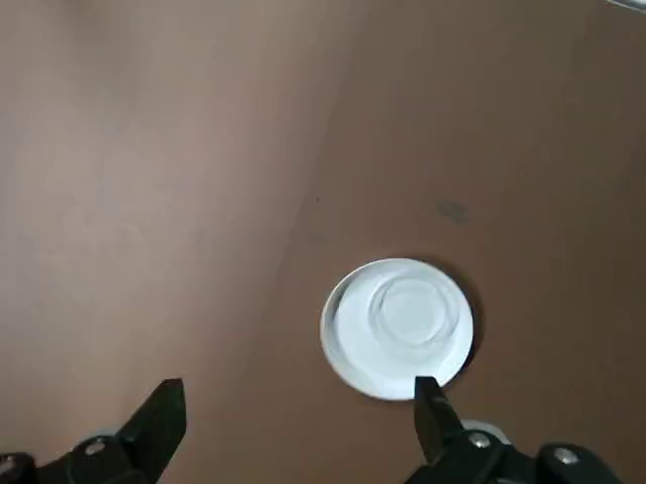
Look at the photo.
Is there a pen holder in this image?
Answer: no
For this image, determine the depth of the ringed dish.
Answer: ~49.3 cm
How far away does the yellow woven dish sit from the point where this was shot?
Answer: no yellow woven dish visible
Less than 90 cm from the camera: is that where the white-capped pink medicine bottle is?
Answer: not in view
